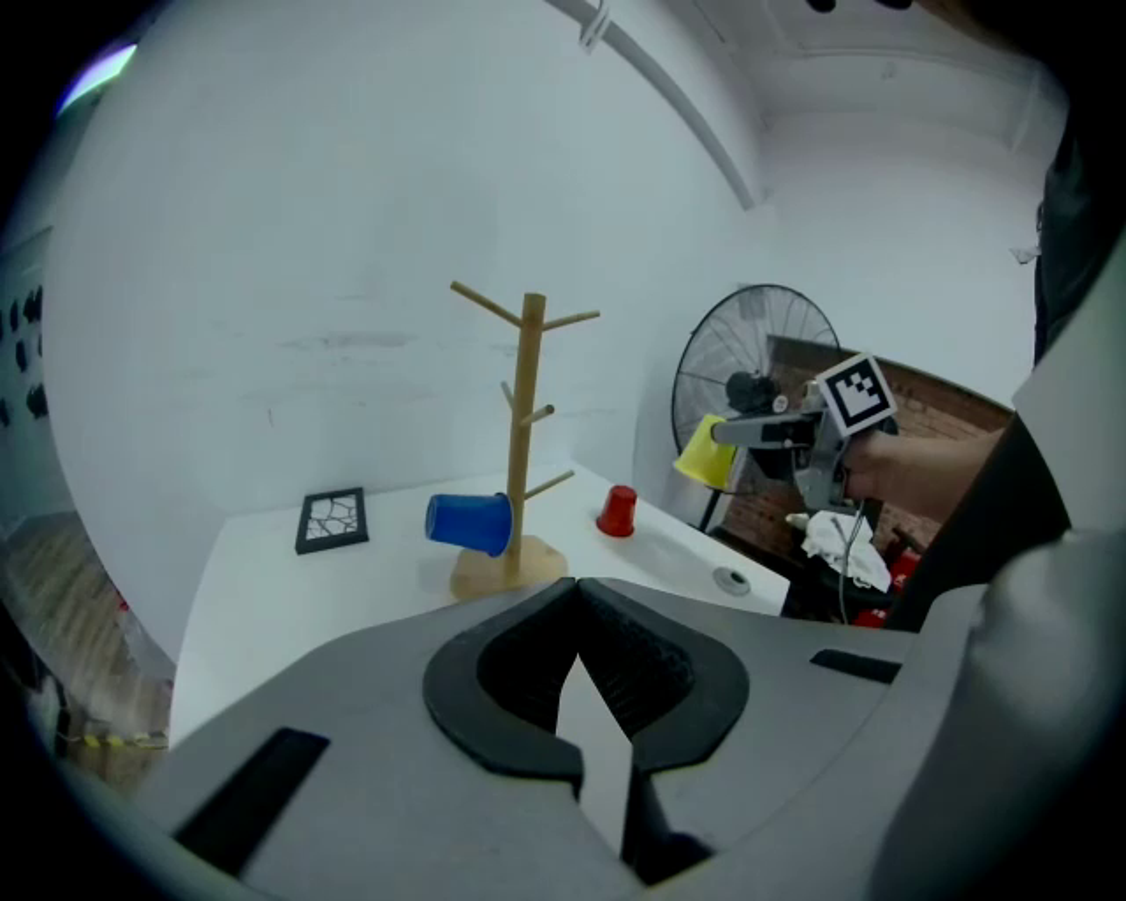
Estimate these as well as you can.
Input: depth of the blue cup
Output: ~25.0 cm
Input: The blue cup — how long is it?
Output: ~8.4 cm
